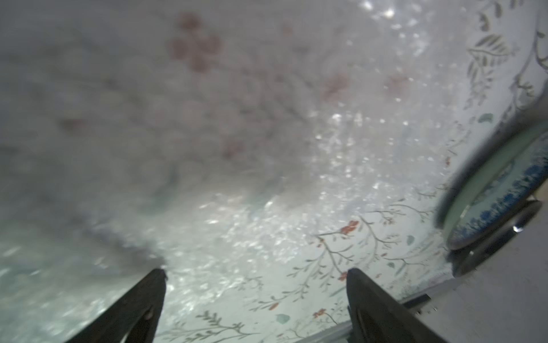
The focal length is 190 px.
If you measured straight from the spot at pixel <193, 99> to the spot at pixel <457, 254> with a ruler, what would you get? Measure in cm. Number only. 40.8
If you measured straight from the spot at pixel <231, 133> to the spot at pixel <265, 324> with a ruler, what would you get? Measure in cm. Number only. 17.2
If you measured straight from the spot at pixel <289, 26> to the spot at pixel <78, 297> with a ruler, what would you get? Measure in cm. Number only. 13.3
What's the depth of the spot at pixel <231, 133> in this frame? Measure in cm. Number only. 7.5
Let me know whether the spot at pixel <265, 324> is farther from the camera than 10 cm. yep
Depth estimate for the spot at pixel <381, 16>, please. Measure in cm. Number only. 7.4
